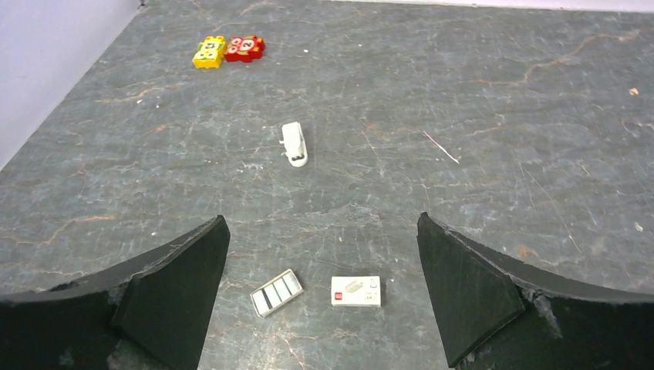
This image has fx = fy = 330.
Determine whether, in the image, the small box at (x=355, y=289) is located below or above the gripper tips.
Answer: below
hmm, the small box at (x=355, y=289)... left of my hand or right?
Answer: right
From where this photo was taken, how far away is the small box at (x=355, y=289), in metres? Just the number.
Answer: 0.369
